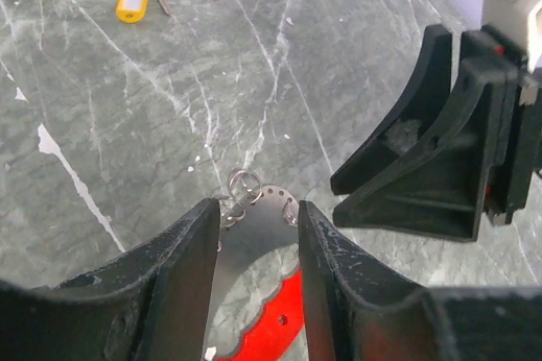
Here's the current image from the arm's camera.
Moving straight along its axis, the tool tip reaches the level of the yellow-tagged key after 223 millimetres.
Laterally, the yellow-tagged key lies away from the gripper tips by 117 millimetres left.
